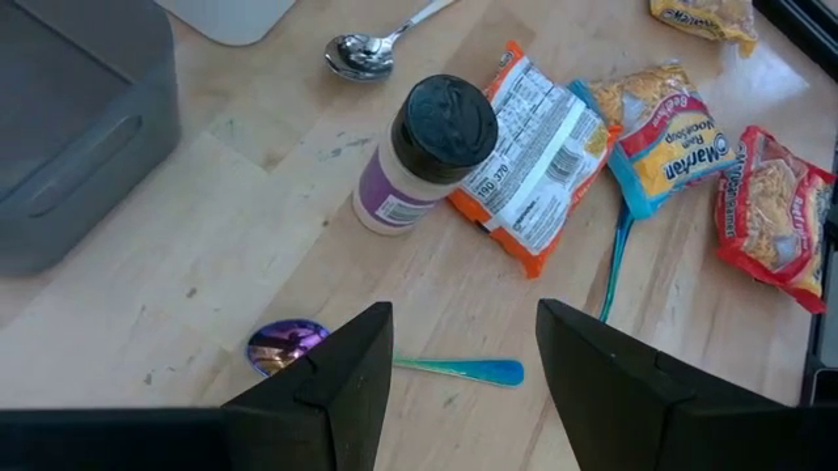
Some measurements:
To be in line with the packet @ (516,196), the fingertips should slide five centimetres right.
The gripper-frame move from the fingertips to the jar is zero centimetres left, four centimetres up and eight centimetres forward.
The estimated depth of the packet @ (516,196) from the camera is twenty-eight centimetres.
